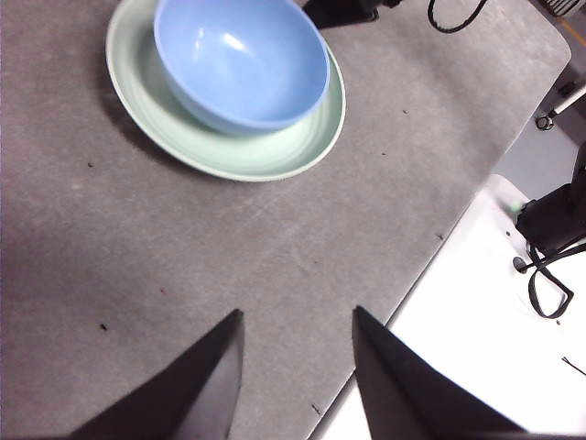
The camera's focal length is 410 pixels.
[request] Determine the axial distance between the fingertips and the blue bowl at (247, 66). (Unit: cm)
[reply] 32.6 cm.
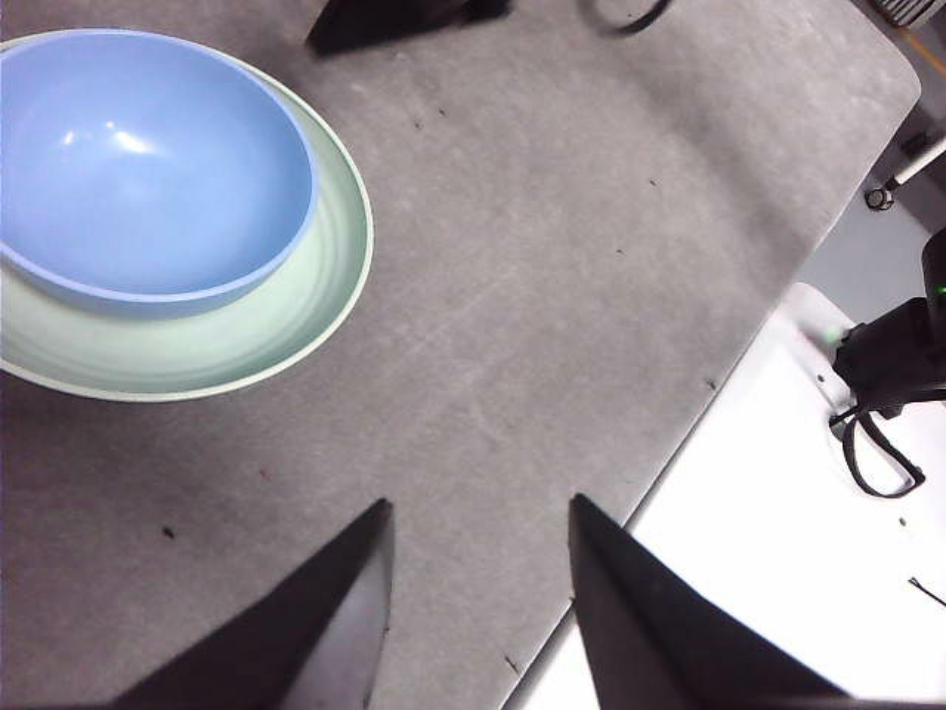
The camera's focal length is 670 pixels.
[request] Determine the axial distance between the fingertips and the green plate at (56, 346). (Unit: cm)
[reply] 13.9 cm.
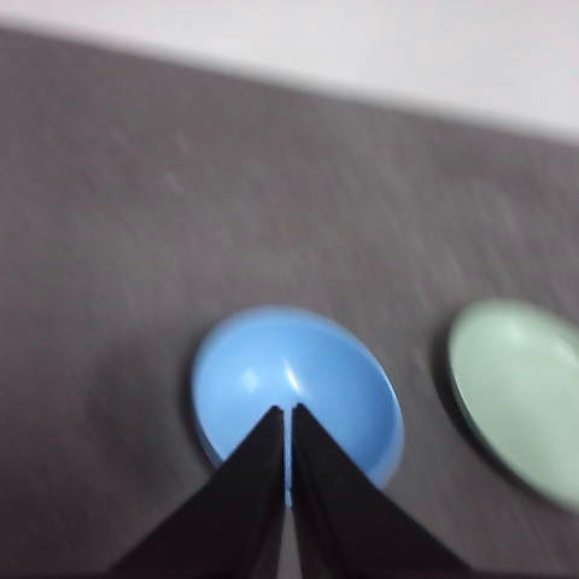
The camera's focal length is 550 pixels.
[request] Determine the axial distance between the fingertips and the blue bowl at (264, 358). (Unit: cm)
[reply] 24.3 cm.
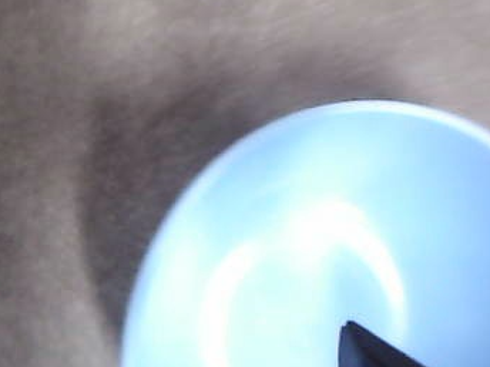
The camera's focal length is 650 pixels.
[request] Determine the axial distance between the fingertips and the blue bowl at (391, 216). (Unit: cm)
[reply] 8.2 cm.
